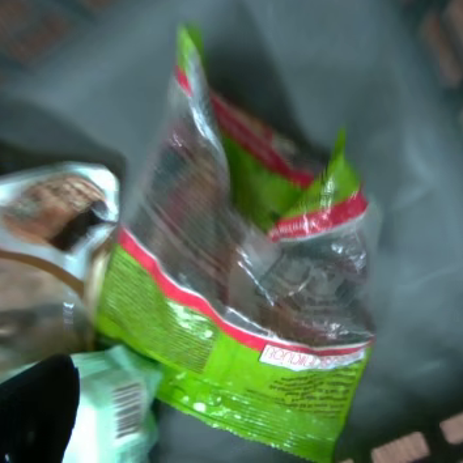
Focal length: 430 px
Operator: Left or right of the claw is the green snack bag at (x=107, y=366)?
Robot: left
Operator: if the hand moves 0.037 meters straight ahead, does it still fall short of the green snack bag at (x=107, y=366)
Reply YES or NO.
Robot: YES
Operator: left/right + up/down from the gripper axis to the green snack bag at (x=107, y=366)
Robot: 0.072 meters left, 0.063 meters down
